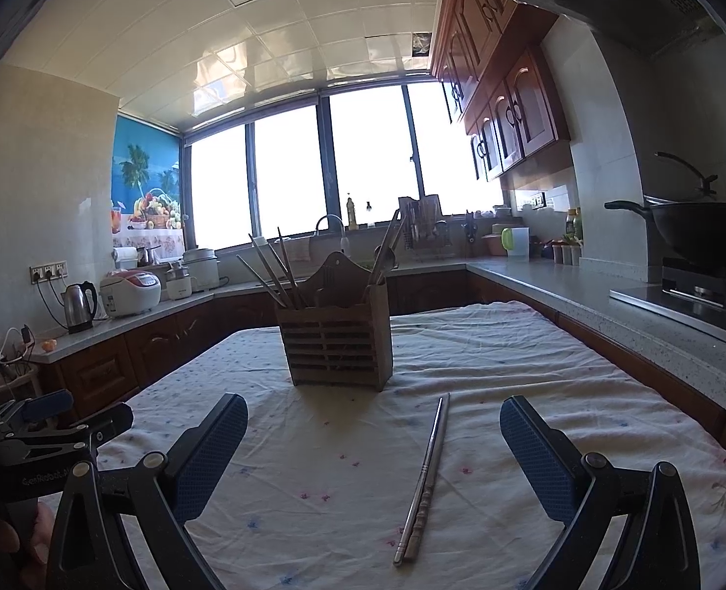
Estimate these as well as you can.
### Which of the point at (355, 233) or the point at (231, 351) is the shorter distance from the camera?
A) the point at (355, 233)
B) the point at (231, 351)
B) the point at (231, 351)

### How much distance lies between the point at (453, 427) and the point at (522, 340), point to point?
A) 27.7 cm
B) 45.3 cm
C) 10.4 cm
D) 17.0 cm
A) 27.7 cm

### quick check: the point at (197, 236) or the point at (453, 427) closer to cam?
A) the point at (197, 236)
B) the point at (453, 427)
B) the point at (453, 427)

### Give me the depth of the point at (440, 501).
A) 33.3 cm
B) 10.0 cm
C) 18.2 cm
C) 18.2 cm

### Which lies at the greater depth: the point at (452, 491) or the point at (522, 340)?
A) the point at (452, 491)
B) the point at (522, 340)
B) the point at (522, 340)

